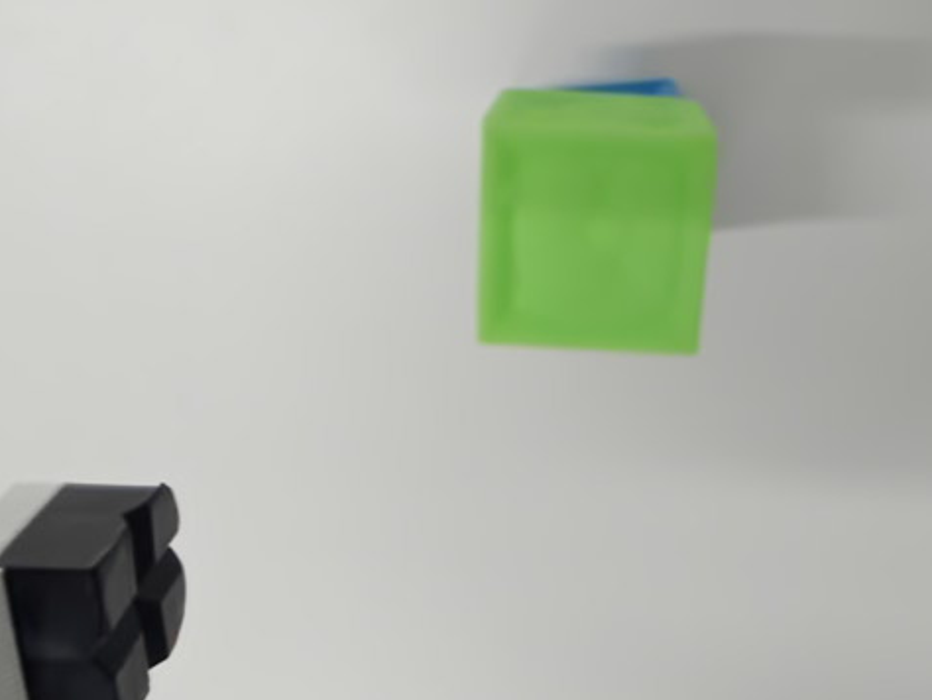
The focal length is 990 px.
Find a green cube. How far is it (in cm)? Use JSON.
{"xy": [600, 181], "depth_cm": 22.6}
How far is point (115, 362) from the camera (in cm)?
35.3
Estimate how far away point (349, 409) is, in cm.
35.8
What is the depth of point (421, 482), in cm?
36.6
